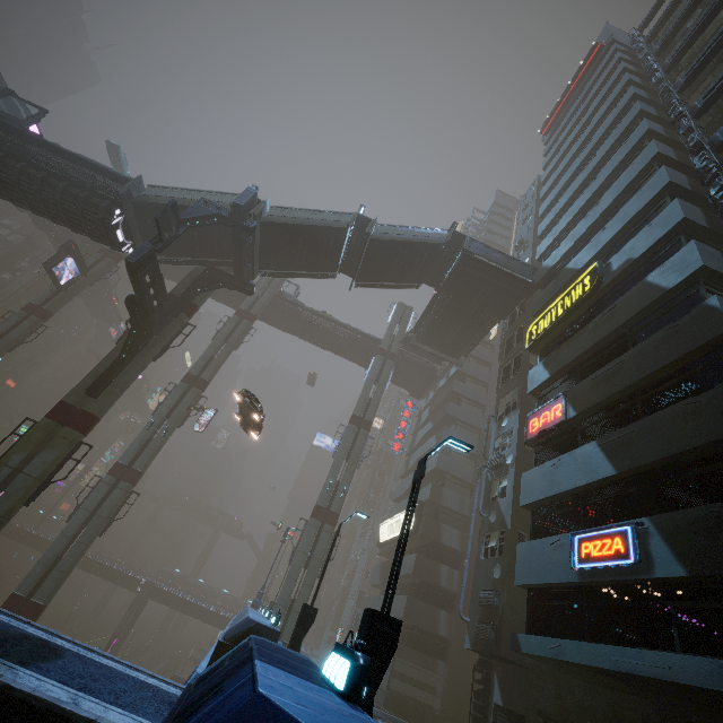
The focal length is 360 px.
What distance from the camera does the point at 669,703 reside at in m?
9.90

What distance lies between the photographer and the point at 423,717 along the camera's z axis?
77.3ft

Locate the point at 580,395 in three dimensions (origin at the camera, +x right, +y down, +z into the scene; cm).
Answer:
(883, 139, 1460)

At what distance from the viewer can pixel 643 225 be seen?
633 inches

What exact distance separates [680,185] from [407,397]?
58365 millimetres

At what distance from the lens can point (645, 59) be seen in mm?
24531

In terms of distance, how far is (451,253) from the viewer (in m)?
27.6

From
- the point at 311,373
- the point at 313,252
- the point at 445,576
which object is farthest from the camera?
the point at 311,373

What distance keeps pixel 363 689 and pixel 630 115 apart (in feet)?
96.8

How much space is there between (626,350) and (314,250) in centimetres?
1936

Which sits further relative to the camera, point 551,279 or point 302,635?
point 551,279

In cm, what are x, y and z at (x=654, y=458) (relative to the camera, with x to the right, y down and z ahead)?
(832, 274, 1026)

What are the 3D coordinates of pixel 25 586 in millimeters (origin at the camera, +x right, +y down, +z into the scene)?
(-21136, 14173, 22734)

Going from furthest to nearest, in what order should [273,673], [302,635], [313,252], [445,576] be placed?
[445,576]
[313,252]
[302,635]
[273,673]

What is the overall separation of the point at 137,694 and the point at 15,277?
68960 millimetres

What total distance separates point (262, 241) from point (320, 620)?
6362 cm

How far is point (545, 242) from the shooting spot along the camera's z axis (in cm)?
2562

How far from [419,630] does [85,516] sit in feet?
83.1

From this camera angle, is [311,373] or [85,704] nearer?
[85,704]

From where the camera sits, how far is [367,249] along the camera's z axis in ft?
83.0

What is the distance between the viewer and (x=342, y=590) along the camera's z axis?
59.0 m

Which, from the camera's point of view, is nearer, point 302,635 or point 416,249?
point 302,635

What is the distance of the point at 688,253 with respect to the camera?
40.5 ft
